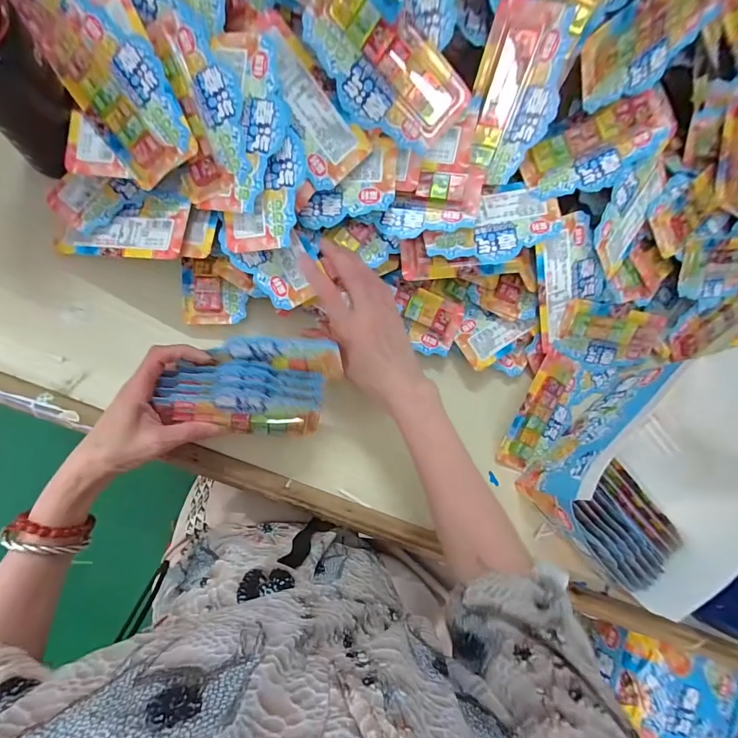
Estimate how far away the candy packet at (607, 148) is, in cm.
40.4
